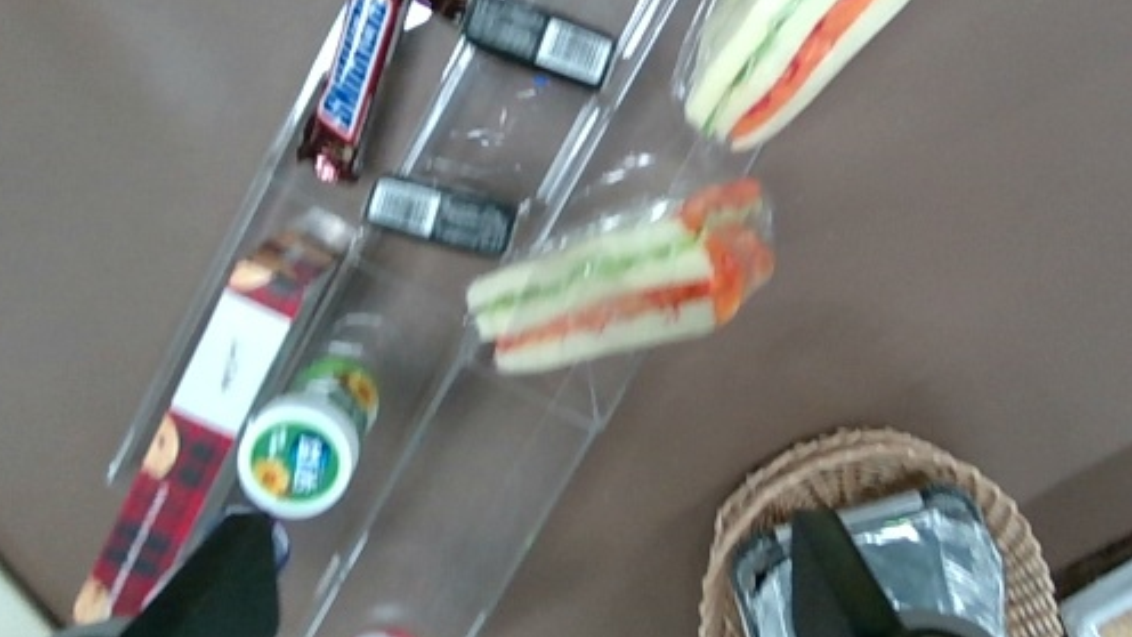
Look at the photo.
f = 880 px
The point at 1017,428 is 0.000 metres above the tabletop.
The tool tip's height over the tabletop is 0.428 metres.
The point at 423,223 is 0.140 metres above the tabletop.
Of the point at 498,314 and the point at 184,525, the point at 184,525 is lower.
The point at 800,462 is 0.017 metres above the tabletop.
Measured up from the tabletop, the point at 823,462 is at 0.035 metres.
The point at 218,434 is 0.108 metres above the tabletop.
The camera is 0.574 metres above the tabletop.
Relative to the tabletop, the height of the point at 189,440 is 0.108 metres.
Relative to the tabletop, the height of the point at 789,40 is 0.201 metres.
